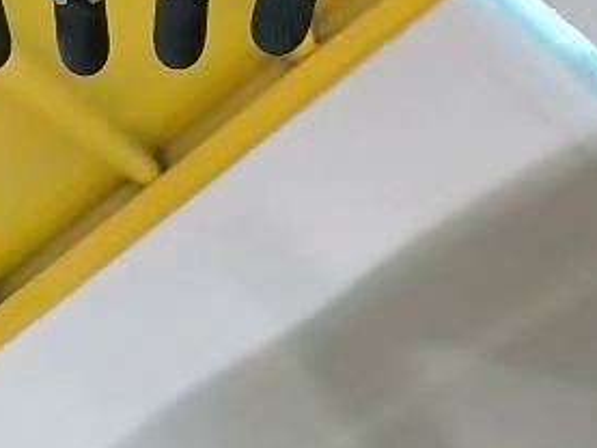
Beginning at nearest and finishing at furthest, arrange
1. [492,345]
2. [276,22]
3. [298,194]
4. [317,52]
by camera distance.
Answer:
[276,22]
[317,52]
[492,345]
[298,194]

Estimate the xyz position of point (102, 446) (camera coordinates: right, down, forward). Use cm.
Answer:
(-19.2, 22.1, 66.3)

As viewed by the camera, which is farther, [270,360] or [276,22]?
[270,360]

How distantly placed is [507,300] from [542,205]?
0.088m

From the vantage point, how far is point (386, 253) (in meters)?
0.664

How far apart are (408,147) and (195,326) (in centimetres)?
26.8

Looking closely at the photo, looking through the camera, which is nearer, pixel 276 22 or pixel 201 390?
pixel 276 22

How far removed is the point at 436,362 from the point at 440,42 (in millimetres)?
304

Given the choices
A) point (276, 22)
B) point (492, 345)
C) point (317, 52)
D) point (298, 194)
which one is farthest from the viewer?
point (298, 194)

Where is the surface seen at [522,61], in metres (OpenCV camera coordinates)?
(0.201, -0.152, 0.684)

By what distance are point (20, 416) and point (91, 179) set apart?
0.355 m

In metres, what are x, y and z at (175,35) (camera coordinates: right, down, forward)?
(-0.032, -0.051, 0.178)

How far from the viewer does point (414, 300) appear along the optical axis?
2.138ft

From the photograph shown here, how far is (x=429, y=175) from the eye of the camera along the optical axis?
26.54 inches

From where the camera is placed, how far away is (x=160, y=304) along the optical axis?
68.5cm

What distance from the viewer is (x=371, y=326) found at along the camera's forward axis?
0.652 meters

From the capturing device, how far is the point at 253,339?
665 millimetres

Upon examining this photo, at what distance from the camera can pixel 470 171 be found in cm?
66.9

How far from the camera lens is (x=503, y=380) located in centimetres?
62.8

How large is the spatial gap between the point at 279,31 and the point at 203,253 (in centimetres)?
53.3

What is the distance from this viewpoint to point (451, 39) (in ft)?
2.295

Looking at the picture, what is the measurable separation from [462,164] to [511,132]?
5.1 cm
